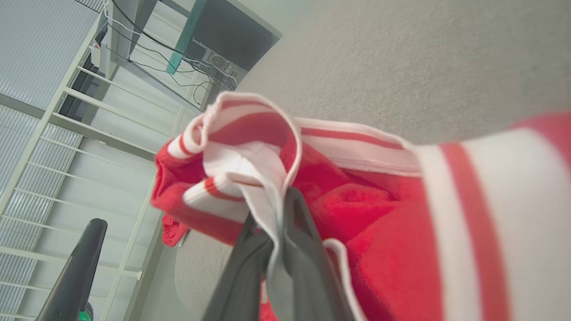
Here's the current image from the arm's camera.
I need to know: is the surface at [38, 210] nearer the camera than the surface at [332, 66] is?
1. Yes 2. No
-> 2. No
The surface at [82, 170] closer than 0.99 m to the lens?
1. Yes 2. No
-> 2. No
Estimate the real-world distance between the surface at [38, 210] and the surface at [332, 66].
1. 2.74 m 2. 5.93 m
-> 1. 2.74 m
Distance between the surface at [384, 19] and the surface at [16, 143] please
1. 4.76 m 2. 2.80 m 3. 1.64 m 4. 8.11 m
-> 2. 2.80 m
